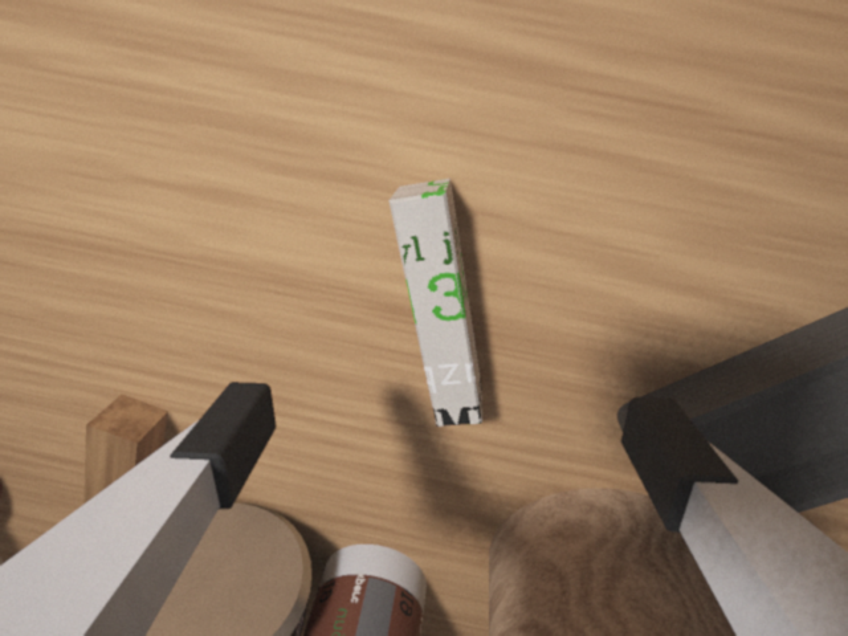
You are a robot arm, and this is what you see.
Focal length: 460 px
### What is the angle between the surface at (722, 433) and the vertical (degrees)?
90 degrees

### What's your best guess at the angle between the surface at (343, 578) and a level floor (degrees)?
89 degrees

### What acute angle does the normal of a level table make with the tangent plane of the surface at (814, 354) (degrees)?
0 degrees

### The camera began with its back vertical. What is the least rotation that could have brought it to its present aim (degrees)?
62 degrees

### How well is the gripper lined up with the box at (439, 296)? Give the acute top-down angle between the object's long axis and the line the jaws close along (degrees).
79 degrees

